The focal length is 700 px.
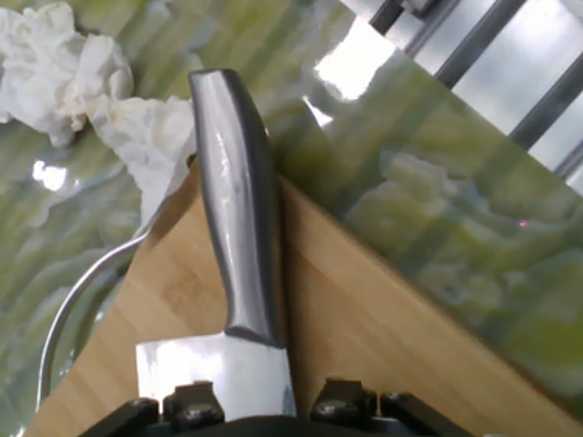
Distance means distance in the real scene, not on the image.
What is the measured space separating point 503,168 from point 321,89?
0.088m

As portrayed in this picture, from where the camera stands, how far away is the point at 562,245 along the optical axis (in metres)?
0.255

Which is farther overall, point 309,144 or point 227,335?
point 309,144

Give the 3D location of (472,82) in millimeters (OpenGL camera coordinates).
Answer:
(72, 54, -278)

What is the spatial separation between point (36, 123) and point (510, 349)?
26.5cm

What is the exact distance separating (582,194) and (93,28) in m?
0.269

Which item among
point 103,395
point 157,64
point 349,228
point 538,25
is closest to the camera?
point 538,25

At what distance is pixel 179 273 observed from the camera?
318 mm

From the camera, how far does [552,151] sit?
26.2 cm

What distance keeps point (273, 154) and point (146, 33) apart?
4.21 inches

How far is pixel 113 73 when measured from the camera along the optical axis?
0.361m

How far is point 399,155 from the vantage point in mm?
289

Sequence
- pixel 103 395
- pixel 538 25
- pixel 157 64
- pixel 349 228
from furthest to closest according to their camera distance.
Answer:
pixel 157 64 → pixel 103 395 → pixel 349 228 → pixel 538 25

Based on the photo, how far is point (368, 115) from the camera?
29.8cm

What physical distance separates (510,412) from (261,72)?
183 mm

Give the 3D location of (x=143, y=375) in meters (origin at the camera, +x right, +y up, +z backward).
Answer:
(-0.066, -0.070, -0.314)

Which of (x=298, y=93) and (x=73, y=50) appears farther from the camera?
(x=73, y=50)

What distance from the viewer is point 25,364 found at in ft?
1.273

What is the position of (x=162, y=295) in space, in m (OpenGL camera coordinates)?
(-0.059, -0.035, -0.321)

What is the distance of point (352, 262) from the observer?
276 mm

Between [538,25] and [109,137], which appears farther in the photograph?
[109,137]

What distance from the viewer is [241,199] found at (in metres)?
0.283
